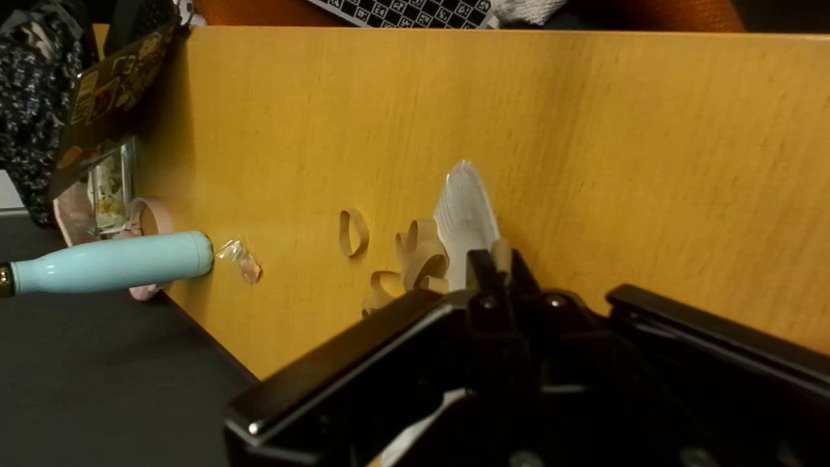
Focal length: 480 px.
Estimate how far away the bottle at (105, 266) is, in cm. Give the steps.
Actual size ~ 6.5 cm
Edge pixels: (103, 241), (108, 290)
Size in pixels = sqrt((108 - 103)**2 + (290 - 241)**2) = 49 px
Depth = focal length * actual size / size in pixels = 480 * 6.5 / 49 = 63.7 cm
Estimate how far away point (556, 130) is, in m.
0.332
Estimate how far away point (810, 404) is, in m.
0.091
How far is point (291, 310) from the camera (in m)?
0.586
